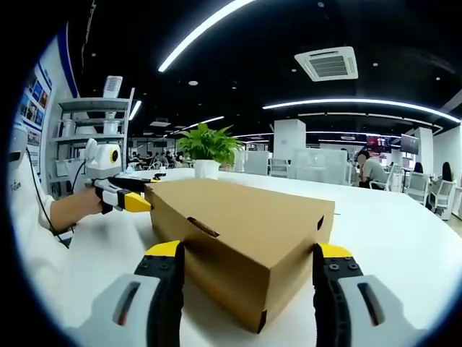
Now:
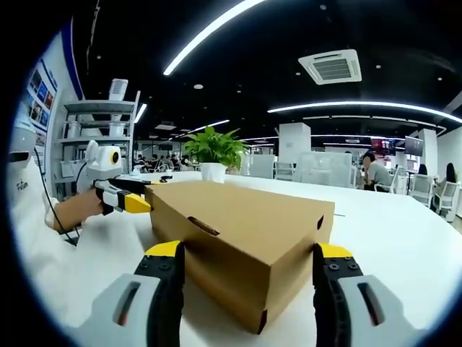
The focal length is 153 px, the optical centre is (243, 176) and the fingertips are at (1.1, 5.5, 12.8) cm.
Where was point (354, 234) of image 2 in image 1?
[351, 234]
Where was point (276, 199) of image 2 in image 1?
[274, 198]
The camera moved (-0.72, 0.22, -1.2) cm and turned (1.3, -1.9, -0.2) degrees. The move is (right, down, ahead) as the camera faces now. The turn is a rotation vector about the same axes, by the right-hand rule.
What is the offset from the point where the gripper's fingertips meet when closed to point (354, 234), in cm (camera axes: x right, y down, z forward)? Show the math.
Same point in image 1: (351, 234)
Lens distortion: too large to triangulate
Depth: about 24.1 cm
Right of the camera: about 23.7 cm
Down from the camera: about 12.4 cm
Offset = (right, down, depth) - fingertips = (23.7, 12.4, 24.1) - (1.1, 5.5, 12.8) = (22.6, 6.9, 11.3) cm
Between the fingers? no
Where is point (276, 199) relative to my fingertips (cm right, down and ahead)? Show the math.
Same point in image 1: (274, 198)
Lens distortion: small
With the camera's turn undone = (274, 198) rotated by (-1.3, 1.9, 0.2) degrees = (279, 202)
Disparity in x = 279 - 276 = 3 px, too small to triangulate
Depth: about 17.1 cm
Right of the camera: about 3.9 cm
Down from the camera: about 2.7 cm
Offset = (right, down, depth) - fingertips = (3.9, 2.7, 17.1) - (1.1, 5.5, 12.8) = (2.8, -2.8, 4.3) cm
Between the fingers? no
